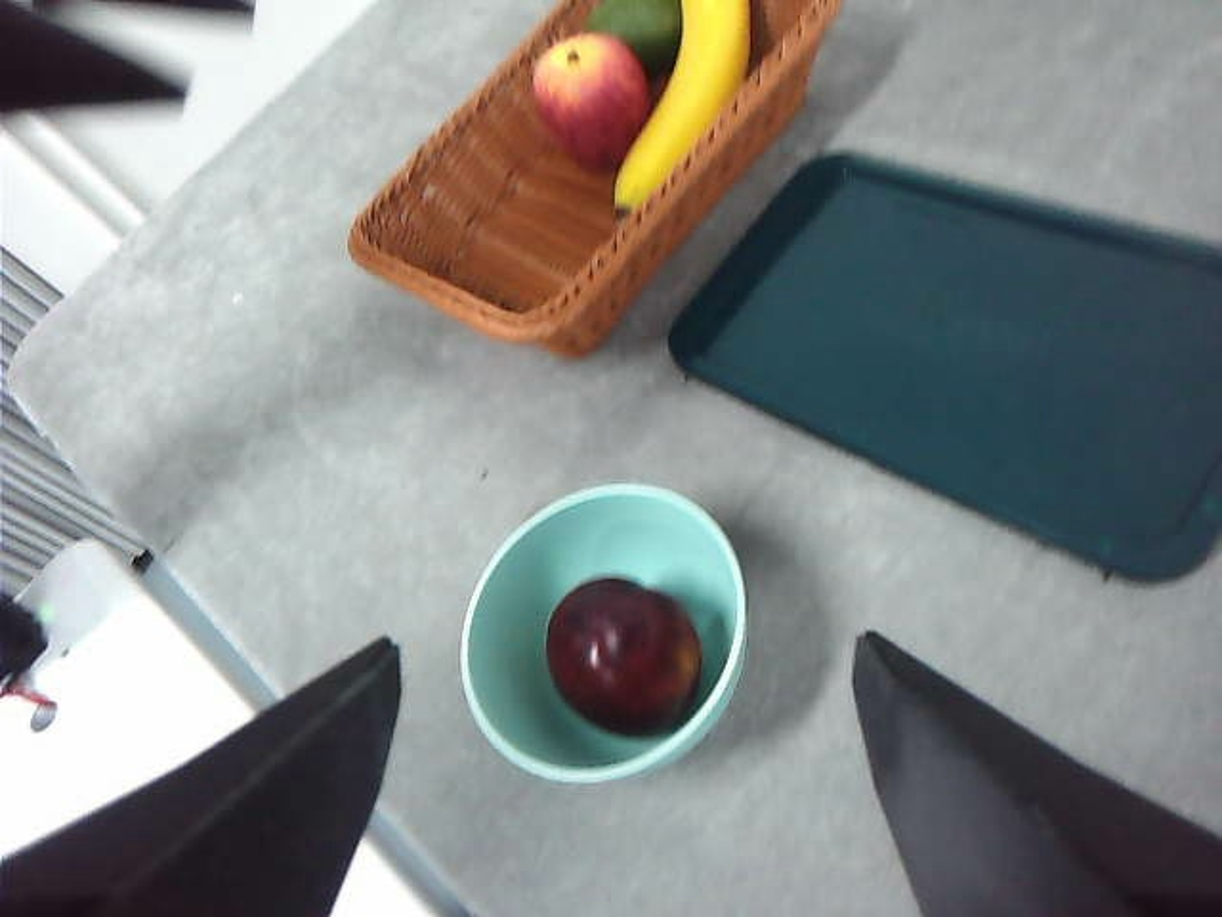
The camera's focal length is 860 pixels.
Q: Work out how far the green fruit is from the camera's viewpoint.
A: approximately 527mm
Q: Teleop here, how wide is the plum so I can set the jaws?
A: approximately 61mm
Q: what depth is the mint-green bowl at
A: approximately 362mm
